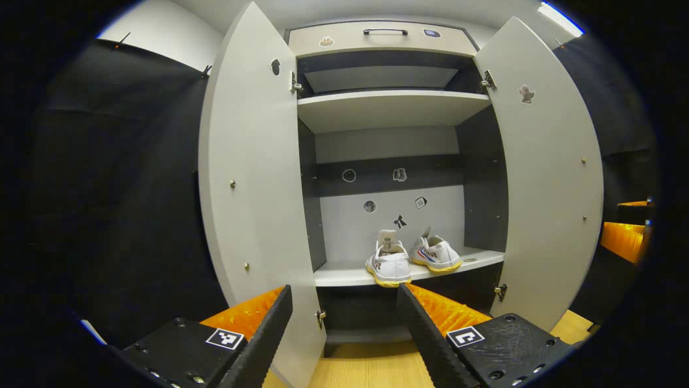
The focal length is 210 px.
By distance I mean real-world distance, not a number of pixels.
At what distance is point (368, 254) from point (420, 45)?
2.328 feet

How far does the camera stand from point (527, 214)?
0.297 meters

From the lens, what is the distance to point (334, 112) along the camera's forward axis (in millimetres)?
475

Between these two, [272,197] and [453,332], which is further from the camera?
[272,197]

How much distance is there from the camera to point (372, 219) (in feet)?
2.100

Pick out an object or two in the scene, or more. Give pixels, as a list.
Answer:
- light wooden floor [364,385]
- dark handle [385,31]

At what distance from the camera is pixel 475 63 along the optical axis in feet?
1.235

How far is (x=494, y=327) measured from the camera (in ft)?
0.192

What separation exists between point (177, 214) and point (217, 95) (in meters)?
0.725

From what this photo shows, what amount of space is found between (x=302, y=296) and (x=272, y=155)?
0.267 m

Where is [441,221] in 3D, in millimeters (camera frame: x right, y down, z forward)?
(316, 100, 627)

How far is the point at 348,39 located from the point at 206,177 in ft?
1.617

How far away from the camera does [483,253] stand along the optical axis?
43.7 centimetres

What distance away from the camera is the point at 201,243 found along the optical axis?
708 mm

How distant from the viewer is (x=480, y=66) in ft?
1.188

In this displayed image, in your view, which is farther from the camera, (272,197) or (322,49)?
(322,49)

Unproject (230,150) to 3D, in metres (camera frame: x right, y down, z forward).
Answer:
(-0.114, -0.049, 0.184)

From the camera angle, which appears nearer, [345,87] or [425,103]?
[425,103]
